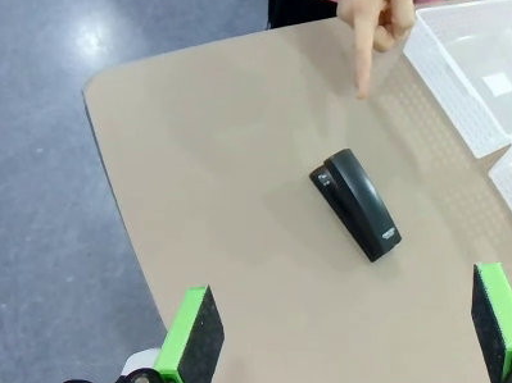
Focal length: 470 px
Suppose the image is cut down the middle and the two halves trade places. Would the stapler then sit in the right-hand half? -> no
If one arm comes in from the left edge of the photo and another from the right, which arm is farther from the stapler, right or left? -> left
